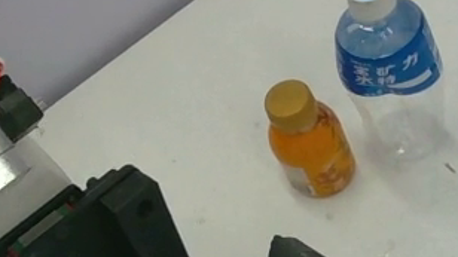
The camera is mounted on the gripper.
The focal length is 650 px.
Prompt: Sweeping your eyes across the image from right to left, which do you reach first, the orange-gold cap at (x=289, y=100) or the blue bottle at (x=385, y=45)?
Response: the blue bottle

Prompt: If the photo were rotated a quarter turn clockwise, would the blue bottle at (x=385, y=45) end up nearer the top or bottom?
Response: bottom

